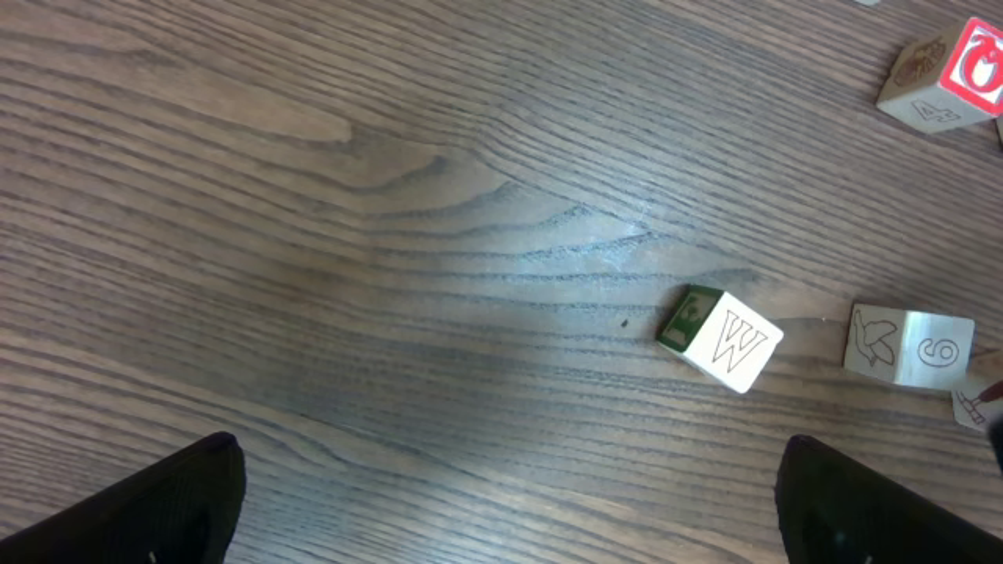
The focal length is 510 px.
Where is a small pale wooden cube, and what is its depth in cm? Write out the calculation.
Location: (718, 336)
Opposite edges: (677, 308), (764, 364)
Size in pixels = √((764 − 677)² + (364 − 308)²) = 103 px
Real size ≈ 3.9 cm
Distance = focal length × real size ÷ size in pixels = 510 × 3.9 ÷ 103 = 19.3 cm
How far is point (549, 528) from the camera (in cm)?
22.5
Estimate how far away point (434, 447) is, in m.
0.218
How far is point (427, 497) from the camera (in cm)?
21.9
